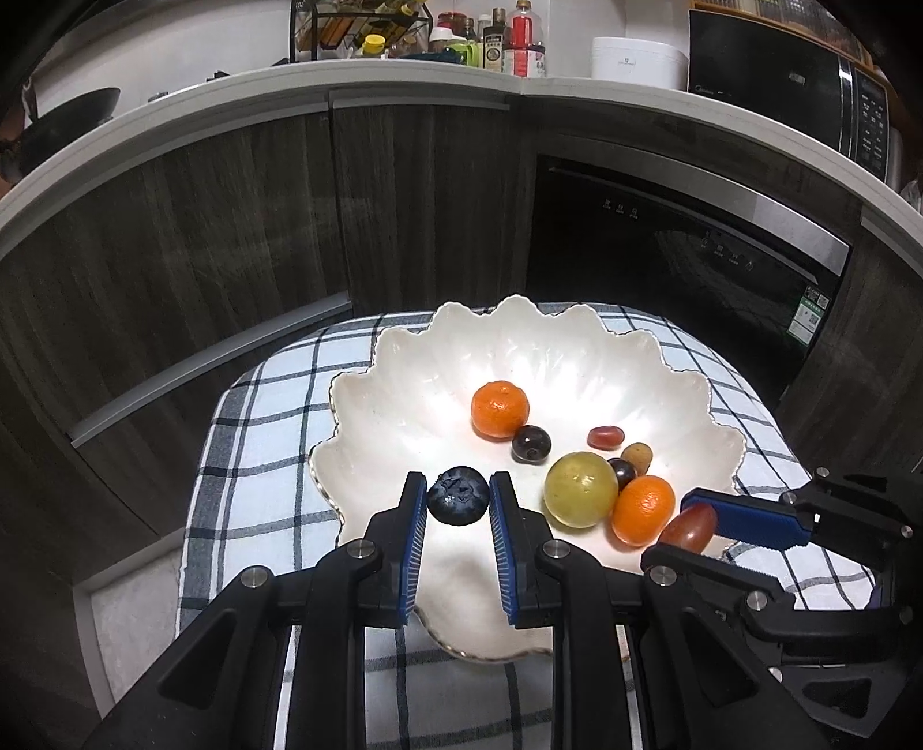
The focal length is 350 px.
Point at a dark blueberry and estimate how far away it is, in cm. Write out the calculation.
Pixel: (460, 495)
Endpoints: (440, 521), (479, 473)
Apparent size = √((479 − 440)² + (521 − 473)²) = 62 px
Physical size ≈ 2.1 cm
Depth = focal length × physical size / apparent size = 350 × 2.1 / 62 = 11.9 cm
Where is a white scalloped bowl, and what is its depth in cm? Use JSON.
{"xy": [402, 415], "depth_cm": 26.2}
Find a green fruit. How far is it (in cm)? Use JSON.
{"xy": [581, 488], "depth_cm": 18.8}
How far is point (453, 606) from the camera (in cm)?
15.4
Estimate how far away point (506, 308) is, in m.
0.306
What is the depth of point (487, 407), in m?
0.255
